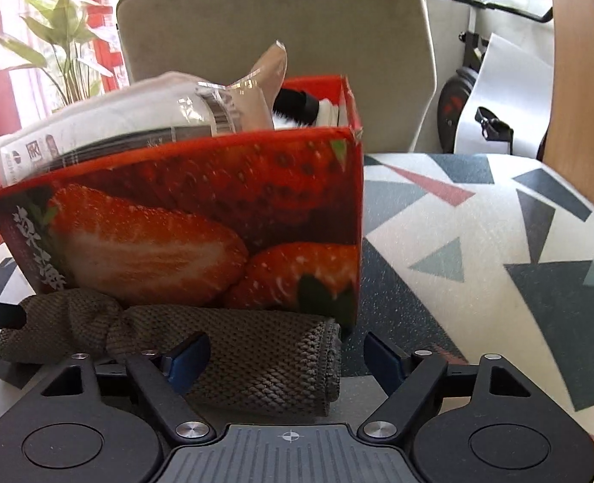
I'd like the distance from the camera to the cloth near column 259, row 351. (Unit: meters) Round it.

0.15 meters

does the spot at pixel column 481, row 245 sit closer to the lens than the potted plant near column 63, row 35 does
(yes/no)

yes

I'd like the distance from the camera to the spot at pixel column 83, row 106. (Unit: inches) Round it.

6 inches

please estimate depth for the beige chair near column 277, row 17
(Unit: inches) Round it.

12 inches

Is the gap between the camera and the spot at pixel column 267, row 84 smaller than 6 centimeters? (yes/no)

no

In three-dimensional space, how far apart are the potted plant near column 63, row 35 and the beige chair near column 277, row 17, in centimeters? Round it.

59 centimeters

